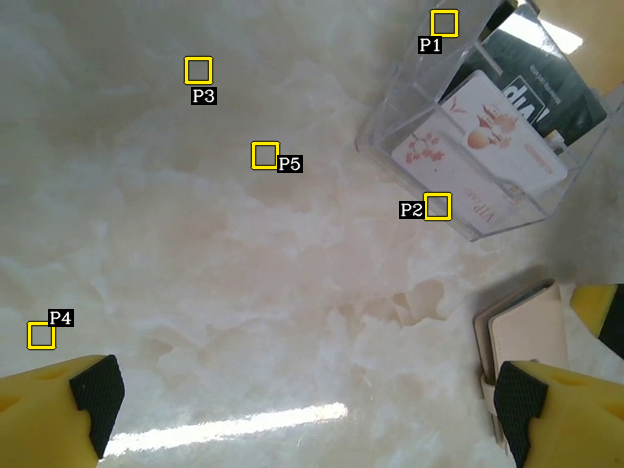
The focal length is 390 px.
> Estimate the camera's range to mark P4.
Mark P4 sits about 14.7 cm away.
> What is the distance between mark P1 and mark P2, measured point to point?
The distance is about 9.7 cm.
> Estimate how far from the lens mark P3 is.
Maybe 16.6 cm.
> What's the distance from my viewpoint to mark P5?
Maybe 18.2 cm.
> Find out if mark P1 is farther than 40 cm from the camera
no
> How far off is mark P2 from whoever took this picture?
22.7 cm or so.
